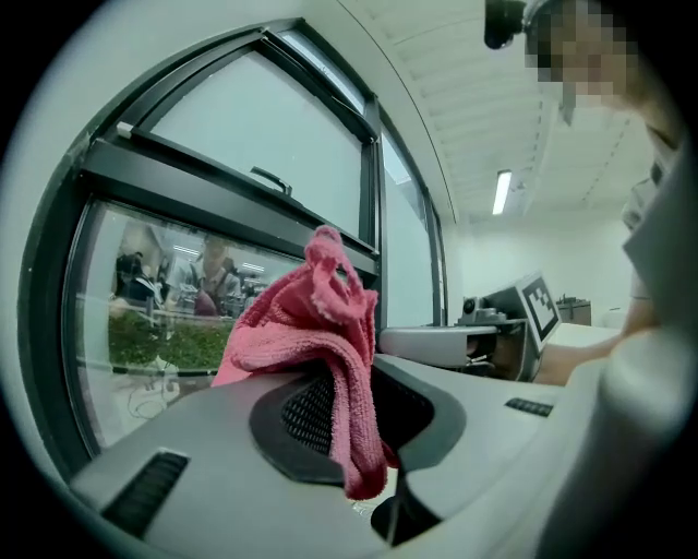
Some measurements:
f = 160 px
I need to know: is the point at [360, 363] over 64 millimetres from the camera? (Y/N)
Y.
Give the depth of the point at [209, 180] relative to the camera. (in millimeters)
Around 223 millimetres.
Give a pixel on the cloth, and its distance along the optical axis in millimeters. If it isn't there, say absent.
[321, 328], 88 millimetres
